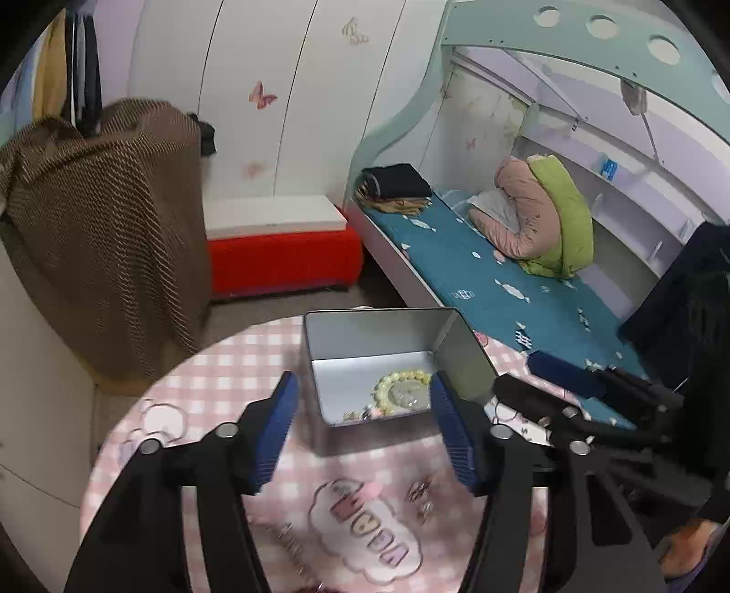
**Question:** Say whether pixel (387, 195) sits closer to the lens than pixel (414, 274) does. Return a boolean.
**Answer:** False

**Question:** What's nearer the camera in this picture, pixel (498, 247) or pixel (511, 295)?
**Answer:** Pixel (511, 295).

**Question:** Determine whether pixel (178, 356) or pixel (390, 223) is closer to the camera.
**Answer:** Pixel (178, 356).

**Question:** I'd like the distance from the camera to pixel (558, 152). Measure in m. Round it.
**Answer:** ~1.3 m.

